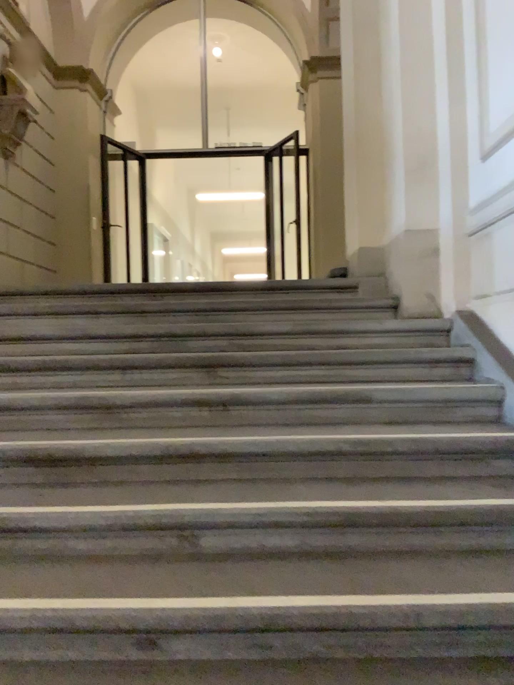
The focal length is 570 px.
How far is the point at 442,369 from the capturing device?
2545 mm

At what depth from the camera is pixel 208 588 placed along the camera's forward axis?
57.3 inches

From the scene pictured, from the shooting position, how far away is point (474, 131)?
9.00 ft

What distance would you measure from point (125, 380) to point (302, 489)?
105 cm

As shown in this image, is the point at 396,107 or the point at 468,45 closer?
the point at 468,45

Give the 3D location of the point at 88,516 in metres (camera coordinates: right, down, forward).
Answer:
(-0.51, 0.52, 1.71)

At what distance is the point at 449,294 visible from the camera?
2973 millimetres

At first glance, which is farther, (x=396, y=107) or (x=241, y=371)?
(x=396, y=107)

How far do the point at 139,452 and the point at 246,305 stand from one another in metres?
1.43

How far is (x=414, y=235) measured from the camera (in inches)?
121

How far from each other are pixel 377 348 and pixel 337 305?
24.3 inches

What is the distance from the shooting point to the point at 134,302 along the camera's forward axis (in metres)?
3.35

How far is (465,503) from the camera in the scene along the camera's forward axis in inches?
66.2

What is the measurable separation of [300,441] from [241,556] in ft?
1.73

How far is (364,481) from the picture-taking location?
192 cm

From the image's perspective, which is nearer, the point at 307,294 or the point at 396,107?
the point at 396,107

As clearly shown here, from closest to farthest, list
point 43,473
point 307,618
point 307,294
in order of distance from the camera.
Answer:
point 307,618, point 43,473, point 307,294

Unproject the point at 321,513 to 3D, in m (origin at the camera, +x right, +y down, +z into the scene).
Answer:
(0.18, 0.50, 1.67)

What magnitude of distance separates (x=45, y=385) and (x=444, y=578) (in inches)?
69.3

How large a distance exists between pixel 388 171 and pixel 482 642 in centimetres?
259

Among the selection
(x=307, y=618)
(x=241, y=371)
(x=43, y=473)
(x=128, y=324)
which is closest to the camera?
(x=307, y=618)

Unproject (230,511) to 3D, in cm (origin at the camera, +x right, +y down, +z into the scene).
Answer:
(-8, 51, 171)

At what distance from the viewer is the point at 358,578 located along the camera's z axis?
1.51 m
